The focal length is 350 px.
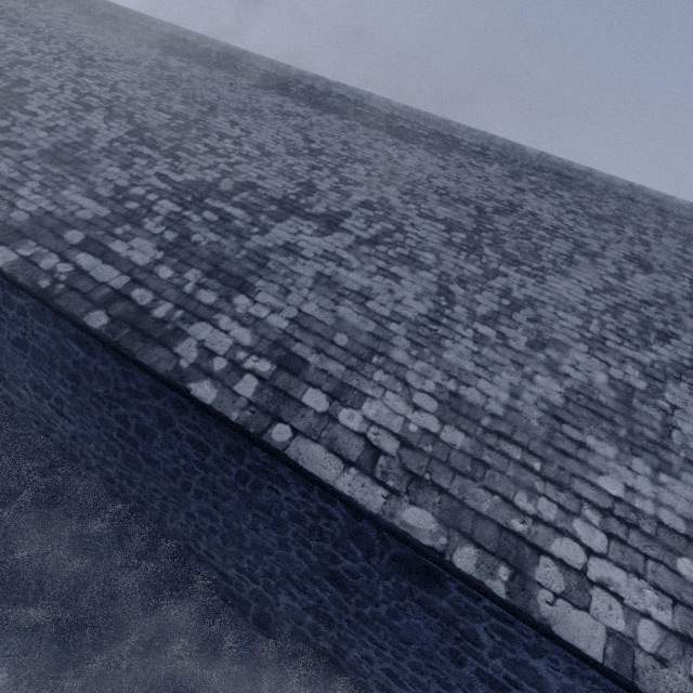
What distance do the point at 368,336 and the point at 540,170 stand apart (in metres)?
6.66

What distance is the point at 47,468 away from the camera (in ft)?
18.2

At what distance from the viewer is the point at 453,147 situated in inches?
339

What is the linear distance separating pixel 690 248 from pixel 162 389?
1003 cm

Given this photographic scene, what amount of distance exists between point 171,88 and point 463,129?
780cm

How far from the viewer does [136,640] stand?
13.8 feet

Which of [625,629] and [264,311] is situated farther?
[264,311]

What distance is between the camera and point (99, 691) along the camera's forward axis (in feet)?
11.7

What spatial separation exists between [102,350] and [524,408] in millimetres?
6109

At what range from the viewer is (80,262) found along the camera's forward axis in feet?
18.1

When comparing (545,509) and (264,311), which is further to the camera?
(264,311)

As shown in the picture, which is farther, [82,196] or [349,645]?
[82,196]

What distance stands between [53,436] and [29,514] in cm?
136

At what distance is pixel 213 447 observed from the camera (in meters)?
4.73

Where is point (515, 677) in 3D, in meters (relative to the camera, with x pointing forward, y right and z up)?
(3.82, 1.87, -3.65)

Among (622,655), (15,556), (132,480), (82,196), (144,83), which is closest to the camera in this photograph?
(622,655)

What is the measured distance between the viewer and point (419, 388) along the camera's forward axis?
475 cm

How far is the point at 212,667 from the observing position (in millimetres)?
4191

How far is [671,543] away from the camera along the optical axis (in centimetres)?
393

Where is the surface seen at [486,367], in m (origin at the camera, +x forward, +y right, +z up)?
(4.99, 2.02, -0.30)

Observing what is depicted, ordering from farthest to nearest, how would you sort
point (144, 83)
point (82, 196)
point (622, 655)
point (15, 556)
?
point (144, 83) > point (82, 196) > point (15, 556) > point (622, 655)

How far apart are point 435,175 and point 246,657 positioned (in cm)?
914

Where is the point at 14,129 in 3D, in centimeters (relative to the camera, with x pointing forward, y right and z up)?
(743, -712, 466)
